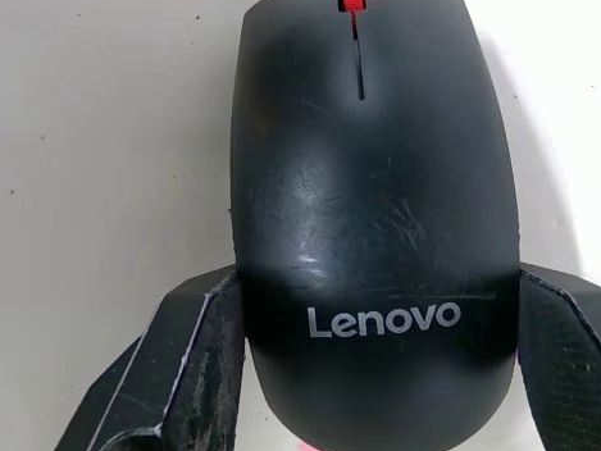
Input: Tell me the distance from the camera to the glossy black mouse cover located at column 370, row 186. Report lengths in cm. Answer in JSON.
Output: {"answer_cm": 8.7}
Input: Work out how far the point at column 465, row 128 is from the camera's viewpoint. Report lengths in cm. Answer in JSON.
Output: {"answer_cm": 9.3}
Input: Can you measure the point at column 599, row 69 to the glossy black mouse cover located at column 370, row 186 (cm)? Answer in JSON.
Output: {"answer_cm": 8.7}
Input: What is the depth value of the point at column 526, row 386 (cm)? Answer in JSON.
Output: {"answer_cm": 8.6}
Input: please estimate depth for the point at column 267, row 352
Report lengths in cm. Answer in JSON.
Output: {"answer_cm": 9.0}
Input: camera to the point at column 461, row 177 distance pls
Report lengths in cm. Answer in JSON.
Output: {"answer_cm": 8.8}
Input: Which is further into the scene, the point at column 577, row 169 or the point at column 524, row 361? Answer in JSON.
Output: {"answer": "point at column 577, row 169"}
